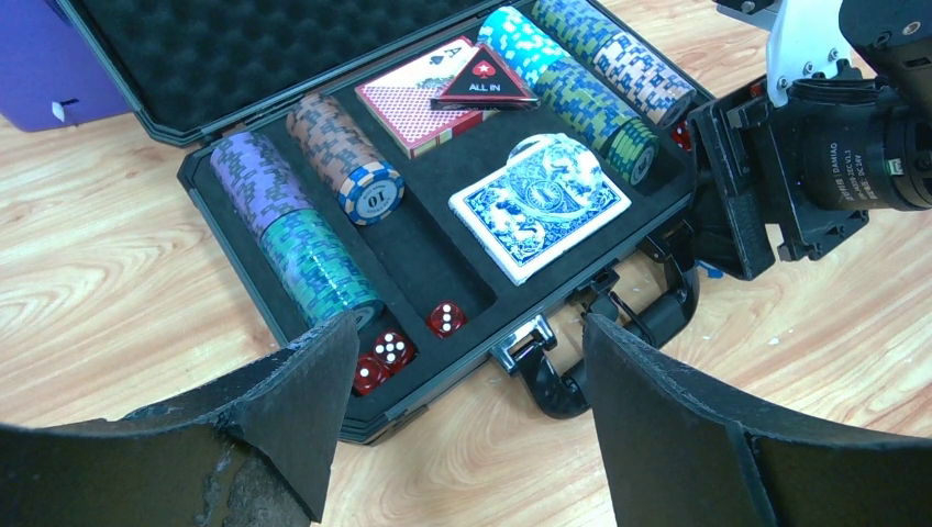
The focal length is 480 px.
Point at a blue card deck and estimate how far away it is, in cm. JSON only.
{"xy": [535, 208], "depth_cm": 27.4}
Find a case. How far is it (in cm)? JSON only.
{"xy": [214, 63], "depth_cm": 30.5}
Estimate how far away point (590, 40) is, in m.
0.34
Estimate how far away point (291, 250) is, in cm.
25.1
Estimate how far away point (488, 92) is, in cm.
30.4
